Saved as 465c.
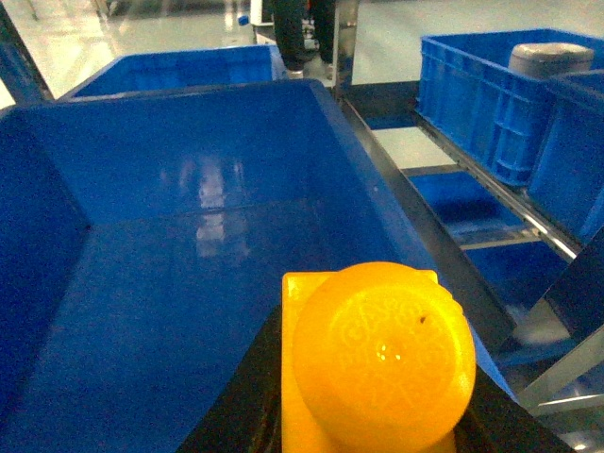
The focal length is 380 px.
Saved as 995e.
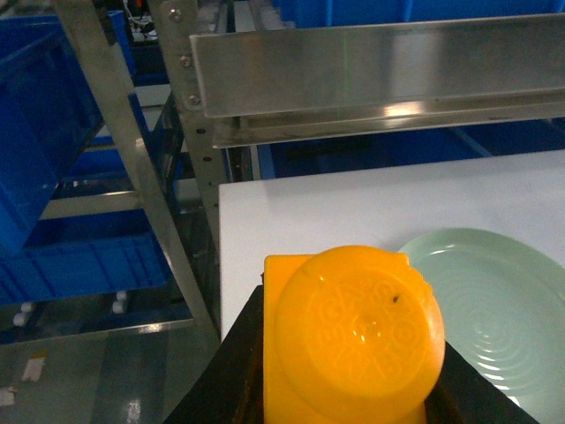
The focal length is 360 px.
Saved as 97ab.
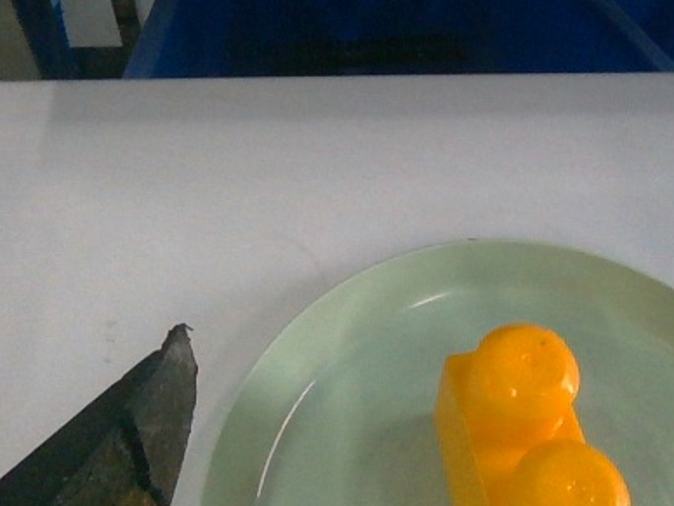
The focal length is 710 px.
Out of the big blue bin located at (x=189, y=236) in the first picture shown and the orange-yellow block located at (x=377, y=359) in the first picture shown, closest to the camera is the orange-yellow block.
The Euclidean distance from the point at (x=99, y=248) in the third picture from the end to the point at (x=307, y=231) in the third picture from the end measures two hundred sixty-nine millimetres.
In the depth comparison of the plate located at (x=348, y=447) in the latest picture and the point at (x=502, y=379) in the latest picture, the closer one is the point at (x=502, y=379) in the latest picture.
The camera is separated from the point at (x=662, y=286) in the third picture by two hundred thirty-one millimetres.
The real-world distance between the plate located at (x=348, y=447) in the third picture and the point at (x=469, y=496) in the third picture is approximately forty-seven millimetres.
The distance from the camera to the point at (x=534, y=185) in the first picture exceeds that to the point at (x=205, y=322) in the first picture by one hundred fifty-one millimetres.
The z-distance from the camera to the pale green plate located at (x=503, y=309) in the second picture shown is three hundred fourteen millimetres.
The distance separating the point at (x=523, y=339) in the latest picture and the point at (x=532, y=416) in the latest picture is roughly nineteen millimetres.
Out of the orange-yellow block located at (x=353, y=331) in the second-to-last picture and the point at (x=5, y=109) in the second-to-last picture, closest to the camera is the orange-yellow block located at (x=353, y=331) in the second-to-last picture.
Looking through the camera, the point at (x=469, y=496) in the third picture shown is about one hundred seventy-seven millimetres away.
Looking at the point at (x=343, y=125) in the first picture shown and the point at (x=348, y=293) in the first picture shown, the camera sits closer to the point at (x=348, y=293) in the first picture shown.
